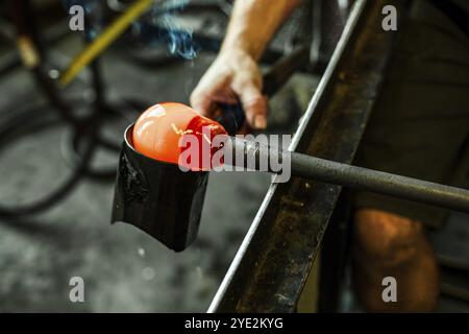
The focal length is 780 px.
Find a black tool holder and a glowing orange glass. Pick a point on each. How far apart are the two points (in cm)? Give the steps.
Black tool holder: at (174, 187), depth ≈ 85.2 cm
Glowing orange glass: at (171, 130), depth ≈ 83.0 cm
Difference in the image plane ≈ 6.1 cm
Depth difference = 85.2 − 83.0 = 2.2 cm
Distance = √(difference in the image plane² + depth difference²) = √(6.1² + 2.2²) = 6.5 cm
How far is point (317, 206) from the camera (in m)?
0.90
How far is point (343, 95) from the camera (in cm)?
104.0
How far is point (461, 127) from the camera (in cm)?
126.4
